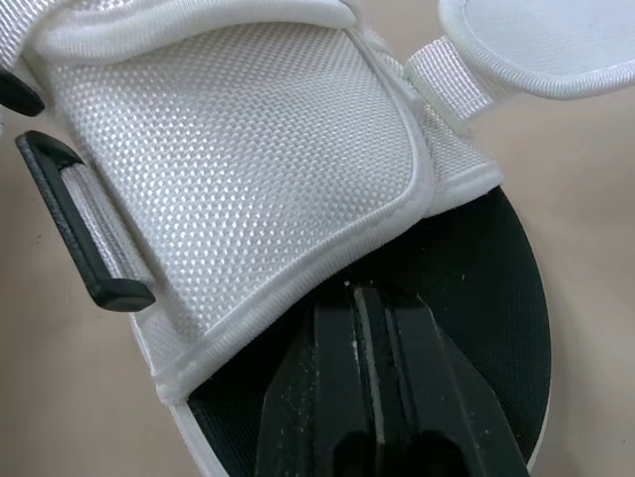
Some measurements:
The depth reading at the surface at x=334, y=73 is 9.6cm.
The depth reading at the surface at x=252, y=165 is 8.0cm.
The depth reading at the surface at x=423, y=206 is 9.0cm.
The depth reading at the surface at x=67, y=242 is 7.4cm.
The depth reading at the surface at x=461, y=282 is 10.6cm.
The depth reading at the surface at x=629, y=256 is 12.9cm.
